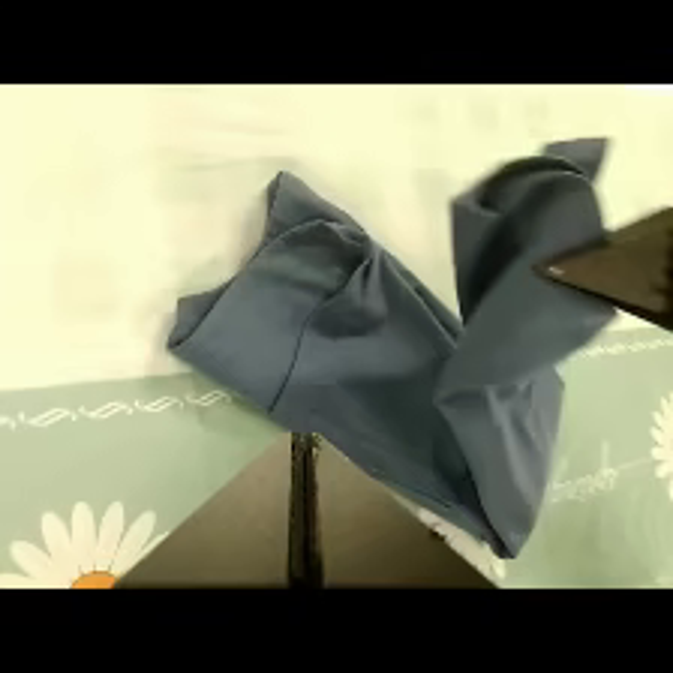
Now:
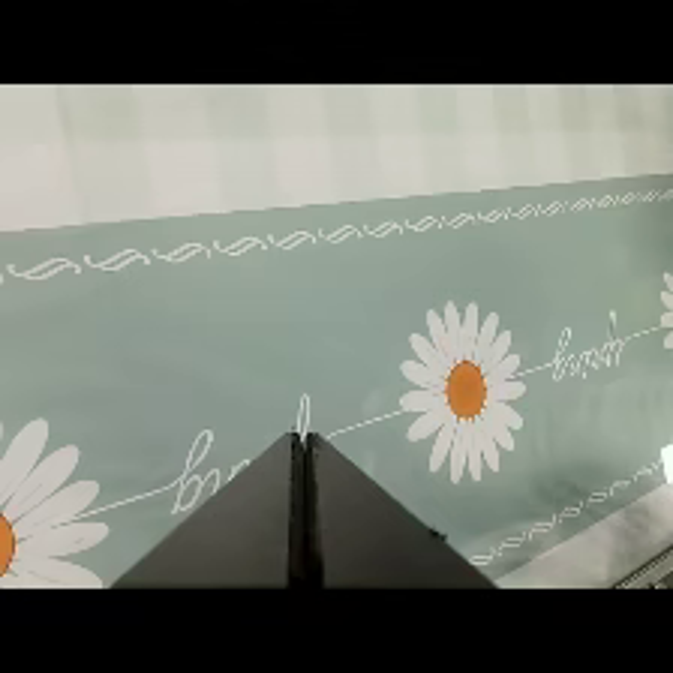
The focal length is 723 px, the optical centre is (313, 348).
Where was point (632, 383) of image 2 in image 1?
[634, 513]
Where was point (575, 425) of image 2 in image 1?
[579, 547]
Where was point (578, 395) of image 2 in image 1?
[582, 521]
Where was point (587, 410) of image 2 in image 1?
[591, 535]
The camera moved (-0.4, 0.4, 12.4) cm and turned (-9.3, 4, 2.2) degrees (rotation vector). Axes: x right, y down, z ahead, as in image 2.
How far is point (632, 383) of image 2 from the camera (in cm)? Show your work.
Same point in image 1: (634, 513)
Lens distortion: small
Without the rotation = (634, 513) rotated by (9.3, -4, -2.2) degrees = (573, 379)
Shift in x = 573 − 632 = -59 px
Pixels from centre = 573 − 313 = 260 px
Depth = (focal length × move right − pixels from centre × move ahead) / shift = (723 × (-0.4) − 260 × 12.4) / (-59) = (-289.2 − 3224) / (-59) = -3513.2 / (-59) = 59.5 cm
